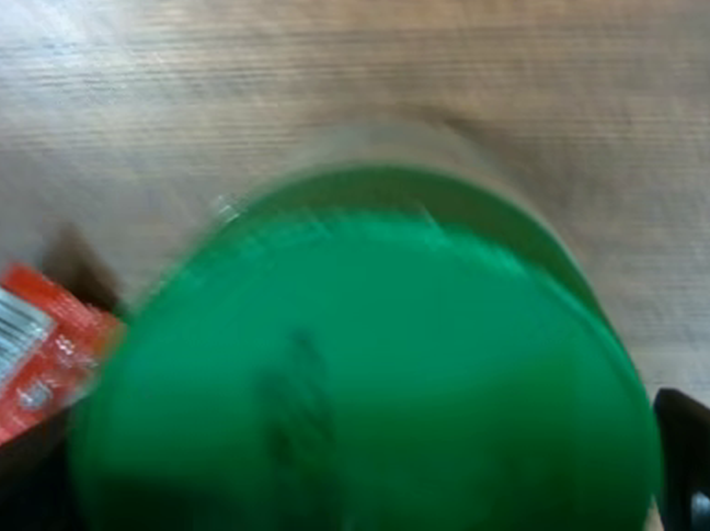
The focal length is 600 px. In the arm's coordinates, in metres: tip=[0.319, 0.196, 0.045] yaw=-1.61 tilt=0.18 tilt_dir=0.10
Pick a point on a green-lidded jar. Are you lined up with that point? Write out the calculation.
Green-lidded jar: pixel (368, 375)
Where the gripper would land: (388, 417)
Error right in the image ≈ -0.001 m
Error up in the image ≈ 0.022 m
Image right, in the arm's axes = (cos(yaw), sin(yaw)) = (cos(-1.61), sin(-1.61)) = (-0.039, -0.999)
Image up, in the arm's axes = (-sin(yaw), cos(yaw)) = (0.999, -0.039)
Move = error right × image right + error up × image up = -0.001 × (-0.039, -0.999) + 0.022 × (0.999, -0.039) = (0.022, 0.000) m
New position = tip + move = (0.319, 0.196) + (0.022, 0.000) = (0.341, 0.196) m
Distance to move = √(0.022² + 0.000²) = 0.022 m
Lined up (within 0.02 m)? 0.022 ≥ 0.02, so no
